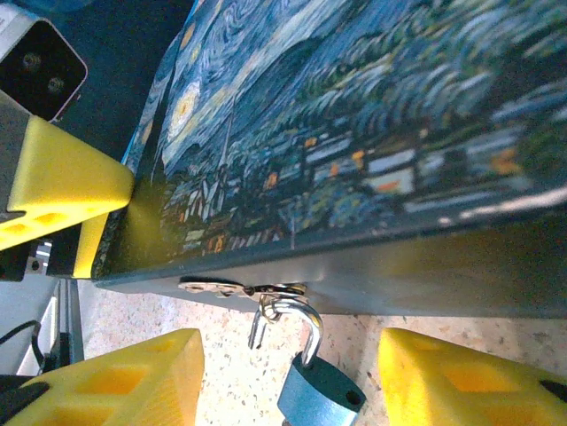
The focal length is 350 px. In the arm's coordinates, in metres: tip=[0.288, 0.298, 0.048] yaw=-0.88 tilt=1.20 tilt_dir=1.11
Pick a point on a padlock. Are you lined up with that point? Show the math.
Padlock: pixel (321, 394)
Going straight down, the gripper lands at: (316, 350)
Error right in the image ≈ -0.003 m
Error up in the image ≈ -0.010 m
Image right, in the arm's axes = (cos(yaw), sin(yaw)) = (cos(-0.88), sin(-0.88)) = (0.637, -0.771)
Image up, in the arm's axes = (-sin(yaw), cos(yaw)) = (0.771, 0.637)
Move = error right · image right + error up · image up = -0.003 · (0.637, -0.771) + (-0.010) · (0.771, 0.637) = (-0.010, -0.004) m
New position = tip + move = (0.288, 0.298) + (-0.010, -0.004) = (0.278, 0.294) m
Length of the move = √((-0.010)² + (-0.004)²) = 0.011 m
Lined up (within 0.02 m)? 0.011 < 0.02, so yes
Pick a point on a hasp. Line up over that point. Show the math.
Hasp: pixel (239, 286)
Going straight down, the gripper lands at: (316, 350)
Error right in the image ≈ 0.006 m, ignoring height (the point only appears left of the landing spot because of the viewpoint)
Error up in the image ≈ 0.009 m
Image right, in the arm's axes = (cos(yaw), sin(yaw)) = (cos(-0.88), sin(-0.88)) = (0.637, -0.771)
Image up, in the arm's axes = (-sin(yaw), cos(yaw)) = (0.771, 0.637)
Move = error right · image right + error up · image up = 0.006 · (0.637, -0.771) + 0.009 · (0.771, 0.637) = (0.011, 0.001) m
New position = tip + move = (0.288, 0.298) + (0.011, 0.001) = (0.299, 0.299) m
Length of the move = √(0.011² + 0.001²) = 0.011 m
Lined up before the move (within 0.02 m)? 0.011 < 0.02, so yes
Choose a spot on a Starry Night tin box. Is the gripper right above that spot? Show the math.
Starry Night tin box: pixel (355, 114)
Going straight down, the gripper lands at: (316, 350)
Error right in the image ≈ 0.052 m
Error up in the image ≈ 0.018 m
Image right, in the arm's axes = (cos(yaw), sin(yaw)) = (cos(-0.88), sin(-0.88)) = (0.637, -0.771)
Image up, in the arm's axes = (-sin(yaw), cos(yaw)) = (0.771, 0.637)
Move = error right · image right + error up · image up = 0.052 · (0.637, -0.771) + 0.018 · (0.771, 0.637) = (0.047, -0.029) m
New position = tip + move = (0.288, 0.298) + (0.047, -0.029) = (0.335, 0.269) m
Length of the move = √(0.047² + (-0.029)²) = 0.055 m
Lined up (within 0.02 m)? 0.055 ≥ 0.02, so no
